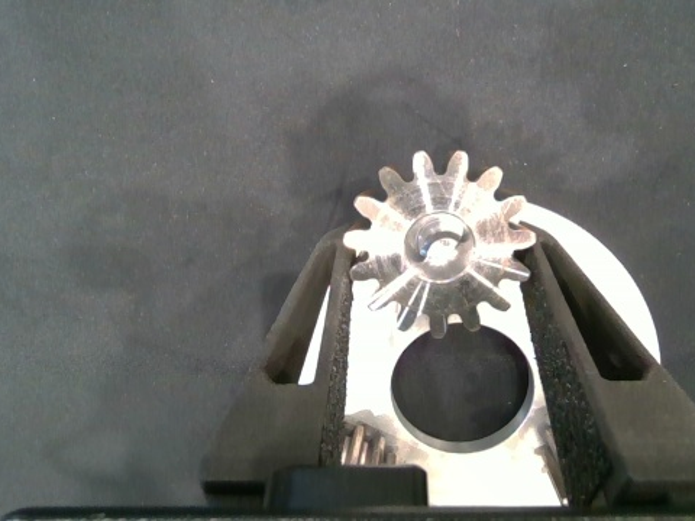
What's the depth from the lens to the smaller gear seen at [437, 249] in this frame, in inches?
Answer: Roughly 4.0 in.
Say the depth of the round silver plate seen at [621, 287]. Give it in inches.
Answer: Around 5.7 in.
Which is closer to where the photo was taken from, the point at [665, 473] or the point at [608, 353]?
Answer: The point at [665, 473], by the look of it.
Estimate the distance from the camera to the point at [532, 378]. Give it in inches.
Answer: Its depth is about 6.3 in.
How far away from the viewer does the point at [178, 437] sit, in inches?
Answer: Its depth is about 7.5 in.
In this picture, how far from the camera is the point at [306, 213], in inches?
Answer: Around 6.5 in.
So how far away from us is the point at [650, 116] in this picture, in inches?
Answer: It's roughly 5.6 in from the lens.
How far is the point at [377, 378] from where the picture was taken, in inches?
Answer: Roughly 6.6 in from the viewpoint.
